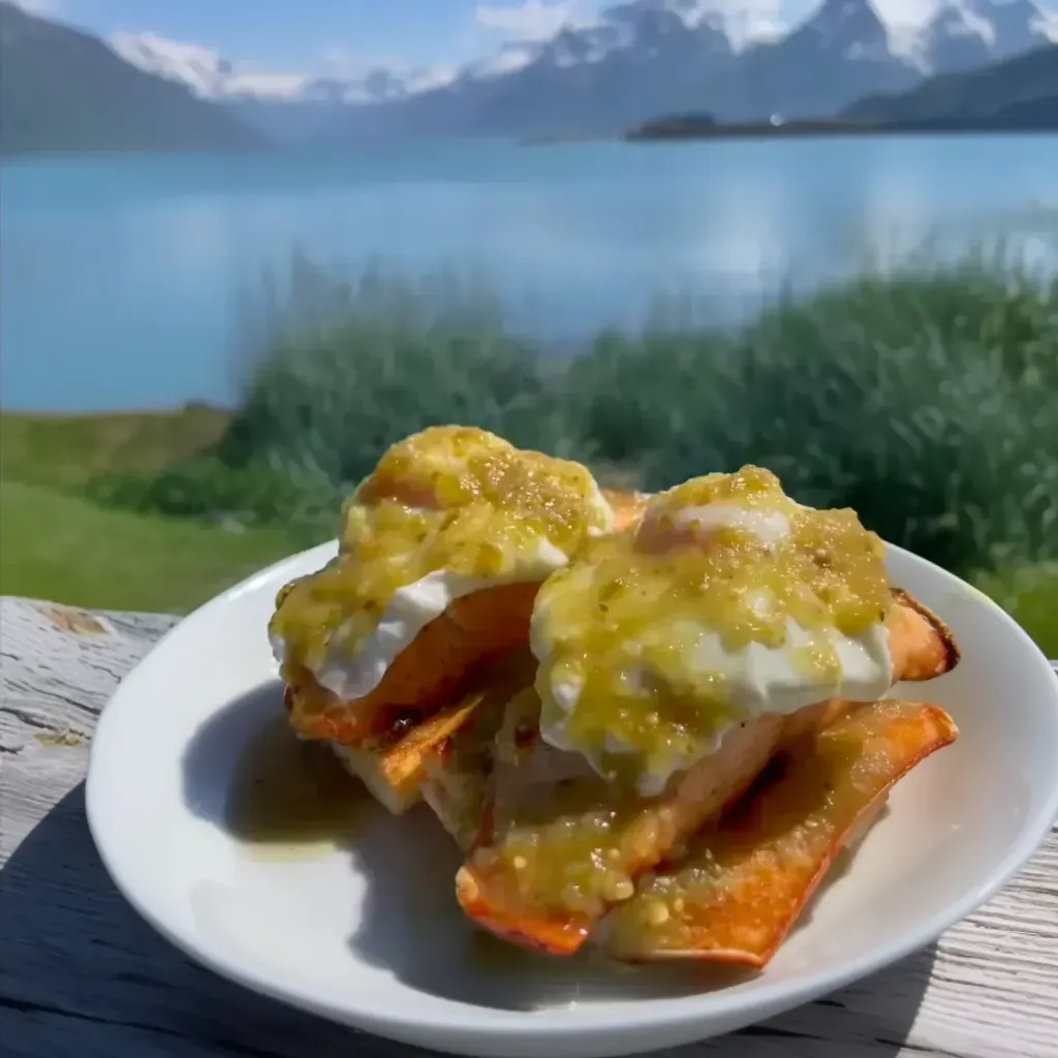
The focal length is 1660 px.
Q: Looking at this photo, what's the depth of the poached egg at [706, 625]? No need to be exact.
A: 33cm
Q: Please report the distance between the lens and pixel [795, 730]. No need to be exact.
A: 36cm
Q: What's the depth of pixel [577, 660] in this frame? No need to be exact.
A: 33cm
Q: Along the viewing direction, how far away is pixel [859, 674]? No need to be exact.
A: 33cm
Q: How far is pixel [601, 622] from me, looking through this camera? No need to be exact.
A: 34cm
